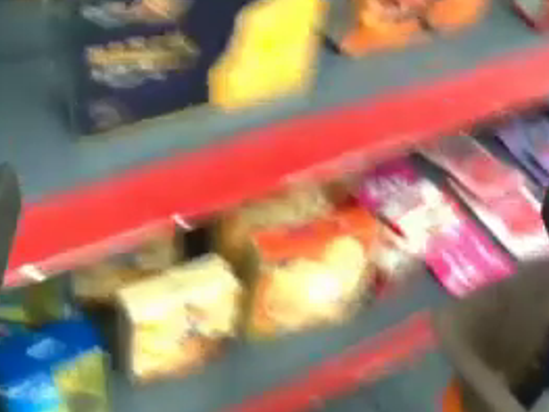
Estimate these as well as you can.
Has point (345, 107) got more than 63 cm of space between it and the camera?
No.
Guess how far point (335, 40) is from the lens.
53.7 cm.
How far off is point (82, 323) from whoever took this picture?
62.7 cm.
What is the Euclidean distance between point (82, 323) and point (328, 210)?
28.2 cm.
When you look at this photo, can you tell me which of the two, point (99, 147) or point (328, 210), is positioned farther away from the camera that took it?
Point (328, 210).
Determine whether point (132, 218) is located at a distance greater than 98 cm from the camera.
No.
